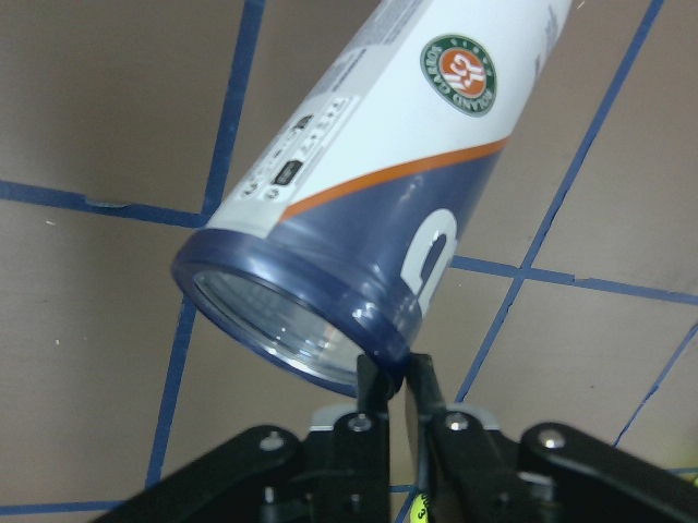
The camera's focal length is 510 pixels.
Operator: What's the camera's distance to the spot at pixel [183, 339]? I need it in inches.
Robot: 13
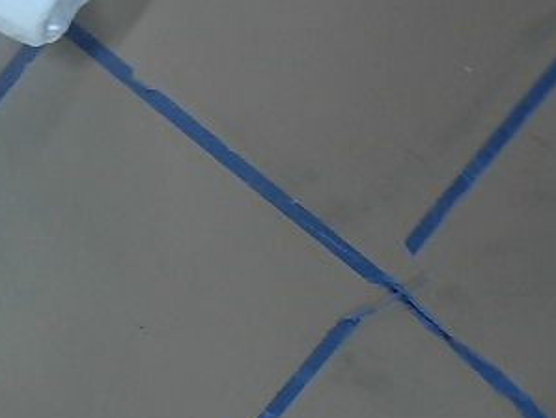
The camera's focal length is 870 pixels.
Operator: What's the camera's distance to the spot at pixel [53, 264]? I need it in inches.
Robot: 19
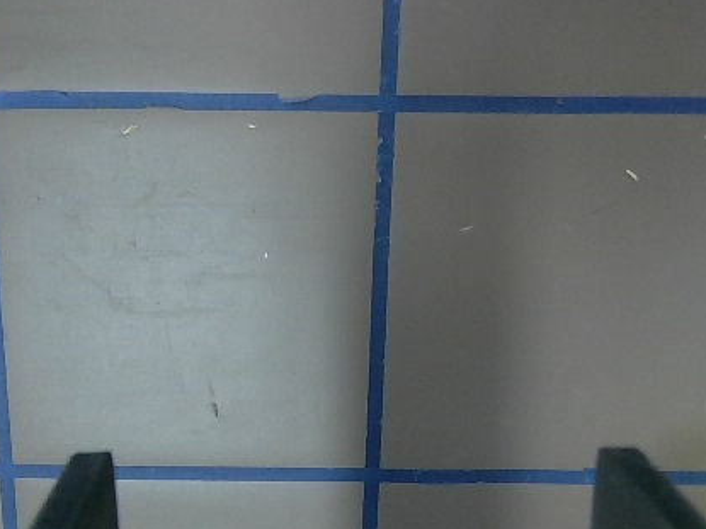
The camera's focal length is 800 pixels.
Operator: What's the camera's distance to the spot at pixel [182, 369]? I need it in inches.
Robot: 19
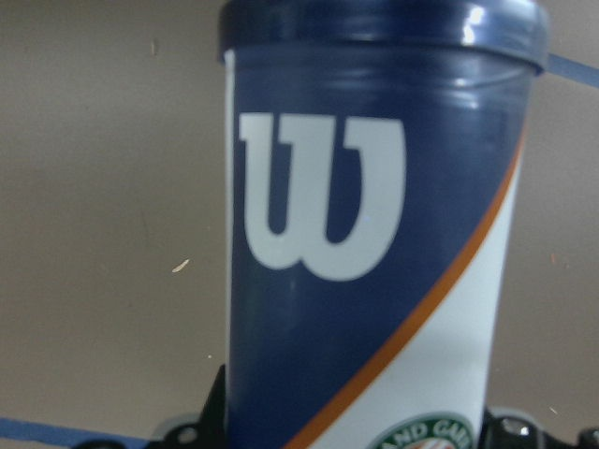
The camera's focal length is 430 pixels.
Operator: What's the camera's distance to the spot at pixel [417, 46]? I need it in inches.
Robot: 3
